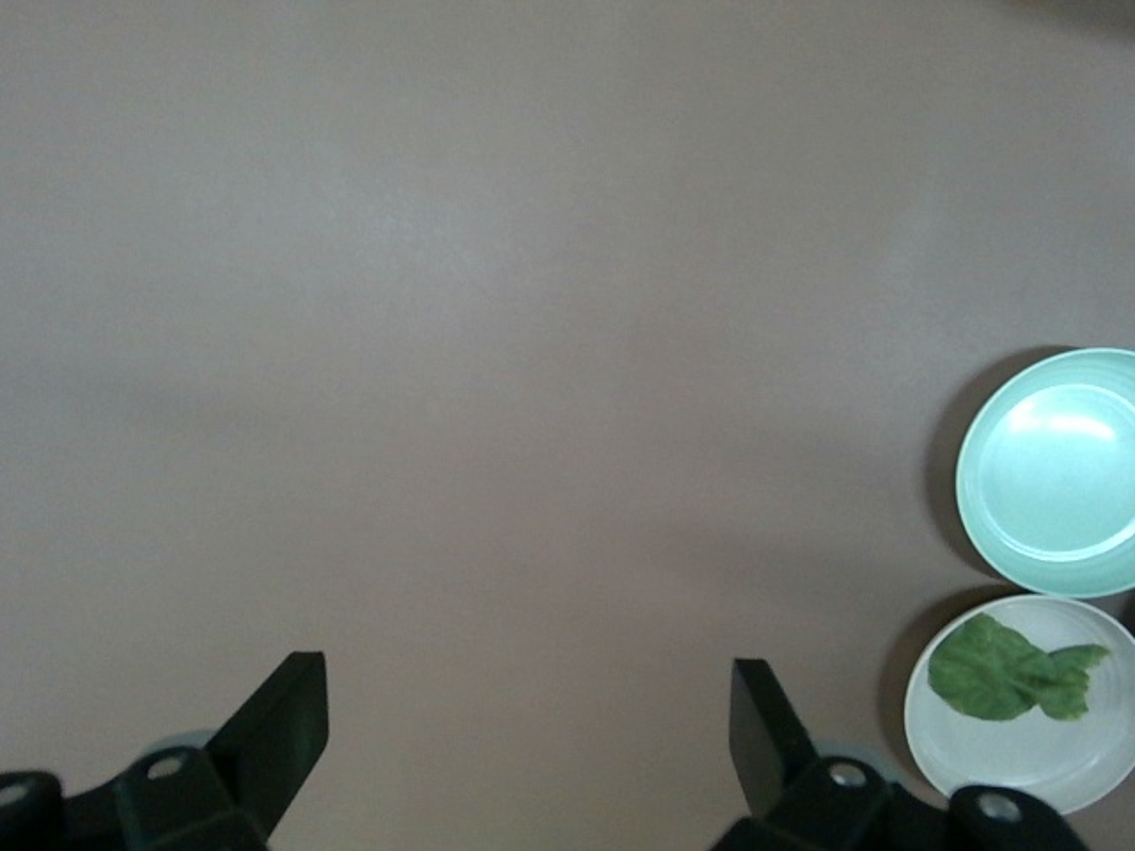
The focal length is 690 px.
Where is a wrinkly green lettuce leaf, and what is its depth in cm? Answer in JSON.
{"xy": [990, 672], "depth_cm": 55.9}
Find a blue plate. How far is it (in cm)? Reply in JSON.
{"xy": [1047, 461], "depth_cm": 54.7}
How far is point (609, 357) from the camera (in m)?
0.562
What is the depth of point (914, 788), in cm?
60.0
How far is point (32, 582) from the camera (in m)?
0.617
